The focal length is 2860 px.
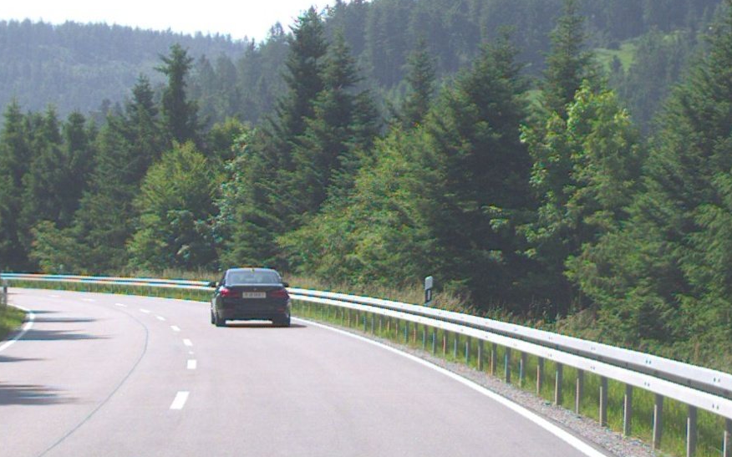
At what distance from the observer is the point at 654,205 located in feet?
258

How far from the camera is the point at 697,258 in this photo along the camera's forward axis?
65.8 meters

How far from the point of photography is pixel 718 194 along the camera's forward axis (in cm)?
6651

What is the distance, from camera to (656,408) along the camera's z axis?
26909mm
